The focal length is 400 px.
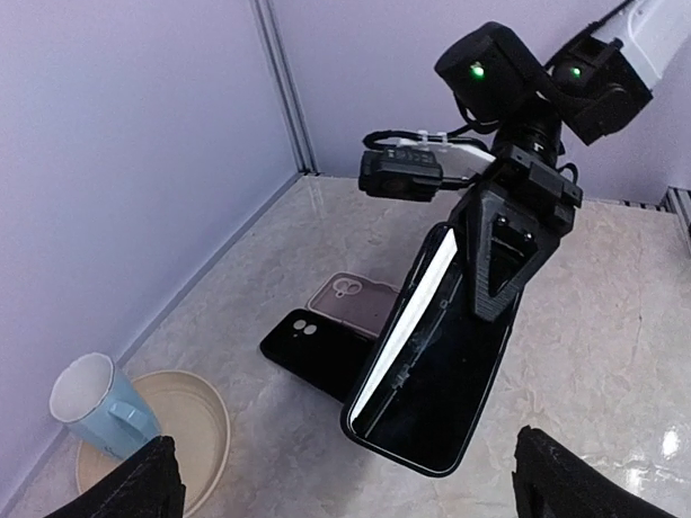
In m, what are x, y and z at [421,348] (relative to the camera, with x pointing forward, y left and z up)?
(0.222, -0.043, -0.051)

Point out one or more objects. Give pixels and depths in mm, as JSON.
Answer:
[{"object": "phone case", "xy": [316, 346], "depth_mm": 444}]

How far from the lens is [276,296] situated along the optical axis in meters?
0.530

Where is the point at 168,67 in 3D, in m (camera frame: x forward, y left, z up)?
(0.513, 0.266, 0.291)

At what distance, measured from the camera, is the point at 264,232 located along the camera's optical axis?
2.176 ft

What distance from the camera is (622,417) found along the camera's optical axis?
293mm

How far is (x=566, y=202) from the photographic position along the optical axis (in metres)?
0.232

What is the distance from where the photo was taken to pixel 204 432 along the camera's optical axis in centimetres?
37.4

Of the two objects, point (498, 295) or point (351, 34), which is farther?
point (351, 34)

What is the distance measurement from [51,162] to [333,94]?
0.525 m

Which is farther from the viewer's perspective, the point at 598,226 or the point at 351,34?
the point at 351,34

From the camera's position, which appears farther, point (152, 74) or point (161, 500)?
point (152, 74)

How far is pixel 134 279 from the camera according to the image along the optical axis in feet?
1.711

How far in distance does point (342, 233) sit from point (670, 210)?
572mm

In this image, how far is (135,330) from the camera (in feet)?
1.731

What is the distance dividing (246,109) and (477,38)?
52.4 centimetres

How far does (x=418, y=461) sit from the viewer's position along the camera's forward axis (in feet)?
0.643

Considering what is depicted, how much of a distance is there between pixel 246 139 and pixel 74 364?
1.632ft
